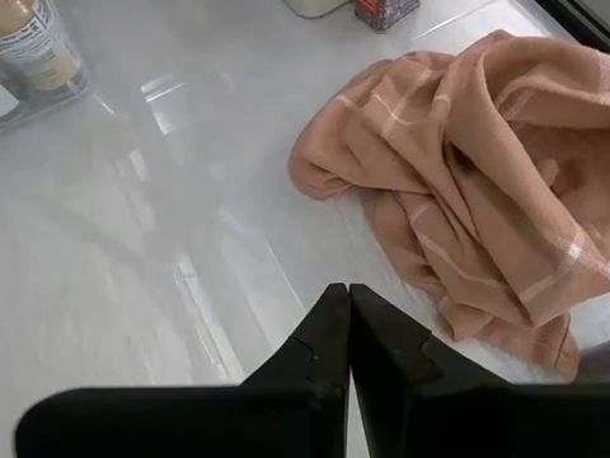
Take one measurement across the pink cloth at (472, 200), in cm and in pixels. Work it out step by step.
Real size ~ 19.5 cm
Endpoints: (416, 287), (573, 44)
Size in pixels = sqrt((573 - 416)**2 + (287 - 44)**2) = 289 px
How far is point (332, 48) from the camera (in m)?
0.437
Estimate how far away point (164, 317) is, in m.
0.342
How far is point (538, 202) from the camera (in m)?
0.242
